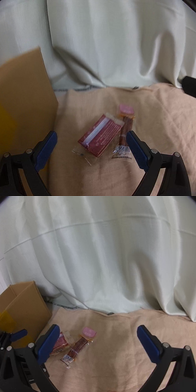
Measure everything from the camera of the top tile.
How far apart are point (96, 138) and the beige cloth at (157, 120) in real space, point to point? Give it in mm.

163 mm

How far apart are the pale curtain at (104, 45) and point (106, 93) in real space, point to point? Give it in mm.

132 mm

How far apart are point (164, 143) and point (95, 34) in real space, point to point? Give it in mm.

298 mm

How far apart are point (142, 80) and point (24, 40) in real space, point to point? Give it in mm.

382 mm

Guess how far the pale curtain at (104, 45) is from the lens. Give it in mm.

Maybe 215 mm.

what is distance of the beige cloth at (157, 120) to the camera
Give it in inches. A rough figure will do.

Around 7 in.

